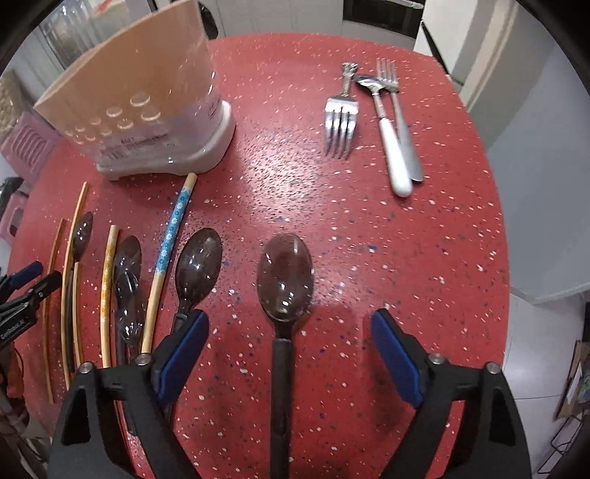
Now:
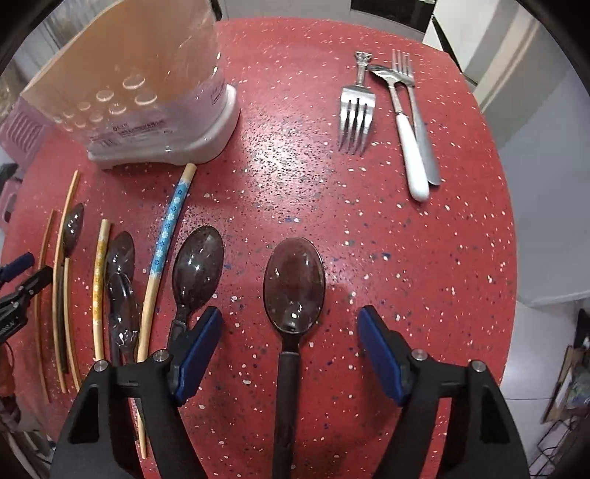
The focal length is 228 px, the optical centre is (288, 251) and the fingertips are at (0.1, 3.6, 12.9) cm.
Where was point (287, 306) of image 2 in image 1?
[279, 295]
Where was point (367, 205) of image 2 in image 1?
[352, 203]
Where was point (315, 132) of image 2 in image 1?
[304, 141]
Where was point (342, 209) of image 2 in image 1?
[329, 208]
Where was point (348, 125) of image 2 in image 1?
[333, 132]
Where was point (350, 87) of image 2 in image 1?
[335, 97]
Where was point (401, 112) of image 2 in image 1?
[384, 117]
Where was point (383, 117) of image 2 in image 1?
[367, 123]
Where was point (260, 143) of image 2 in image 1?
[253, 153]
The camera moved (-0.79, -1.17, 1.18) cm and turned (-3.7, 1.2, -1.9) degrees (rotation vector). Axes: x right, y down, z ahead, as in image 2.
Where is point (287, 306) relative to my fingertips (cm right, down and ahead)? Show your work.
In image 1: (279, 295)
Lens distortion: small
Without the rotation = (279, 295) rotated by (3.7, -1.2, 1.9) degrees = (273, 280)
Disparity in y = 280 − 306 = -26 px
Pixels from centre = 280 − 251 = 29 px
Depth = (focal length × move down − pixels from centre × move ahead) / disparity = (228 × (-1.17) − 29 × 1.18) / (-26) = (-266.76 − 34.22) / (-26) = -300.98 / (-26) = 11.6 cm
Right of the camera = (x − centre x) × depth / focal length = (287 − 288) × 11.6 / 228 = -0.1 cm
Down from the camera = (y − centre y) × depth / focal length = (306 − 251) × 11.6 / 228 = 2.8 cm
From the fingertips = (right, down, depth) − fingertips = (-0.1, 2.8, 11.6) − (0.1, 3.6, 12.9) = (-0.2, -0.8, -1.3) cm
Between the fingers? maybe
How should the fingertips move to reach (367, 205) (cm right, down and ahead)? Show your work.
In image 1: (352, 203)
Lens distortion: too large to triangulate
Depth ≈ 13.5 cm
Right of the camera ≈ 4.9 cm
Down from the camera ≈ -2.9 cm
From the fingertips = (right, down, depth) − fingertips = (4.9, -2.9, 13.5) − (0.1, 3.6, 12.9) = (4.8, -6.5, 0.6) cm
Between the fingers? no
